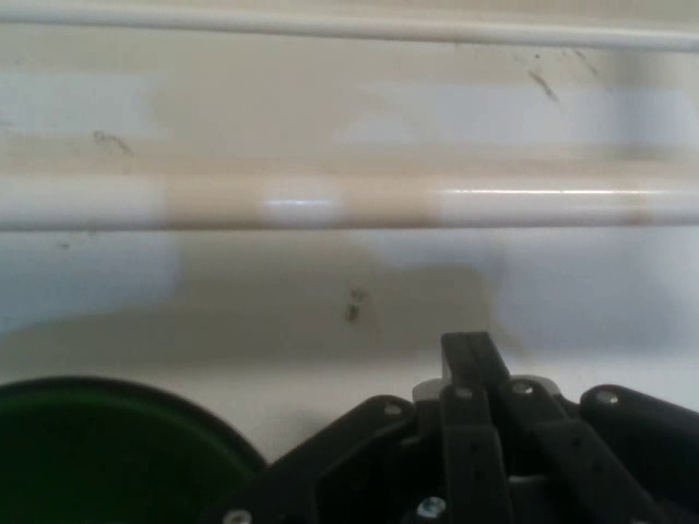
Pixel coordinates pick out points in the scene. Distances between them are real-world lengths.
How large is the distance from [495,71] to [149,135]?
0.180 metres

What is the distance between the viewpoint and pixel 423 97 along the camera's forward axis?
33.8 cm

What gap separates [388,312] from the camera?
288 mm

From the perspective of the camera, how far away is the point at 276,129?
0.317 meters

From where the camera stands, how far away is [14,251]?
0.274 metres

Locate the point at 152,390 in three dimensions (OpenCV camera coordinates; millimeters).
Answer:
(-60, 39, 202)

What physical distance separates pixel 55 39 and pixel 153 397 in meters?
0.205

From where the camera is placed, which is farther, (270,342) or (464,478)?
(270,342)

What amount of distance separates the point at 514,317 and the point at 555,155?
9.3cm

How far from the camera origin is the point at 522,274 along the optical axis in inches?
12.02

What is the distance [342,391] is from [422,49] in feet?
0.616

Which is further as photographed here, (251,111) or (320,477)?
(251,111)

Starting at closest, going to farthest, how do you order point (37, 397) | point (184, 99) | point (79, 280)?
1. point (37, 397)
2. point (79, 280)
3. point (184, 99)

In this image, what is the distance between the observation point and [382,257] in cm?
29.8

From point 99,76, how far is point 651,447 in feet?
0.929

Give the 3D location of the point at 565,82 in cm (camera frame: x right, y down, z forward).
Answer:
(11.5, -9.6, 35.5)

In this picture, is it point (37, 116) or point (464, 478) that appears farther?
point (37, 116)

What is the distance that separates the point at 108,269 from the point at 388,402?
0.179 meters

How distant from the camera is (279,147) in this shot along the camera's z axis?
31.3 centimetres

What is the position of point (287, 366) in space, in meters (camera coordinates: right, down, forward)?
(-0.026, 0.043, 0.271)

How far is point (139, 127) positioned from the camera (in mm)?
306

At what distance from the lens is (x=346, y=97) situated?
331mm

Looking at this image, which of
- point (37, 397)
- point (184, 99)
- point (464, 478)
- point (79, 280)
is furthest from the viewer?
point (184, 99)
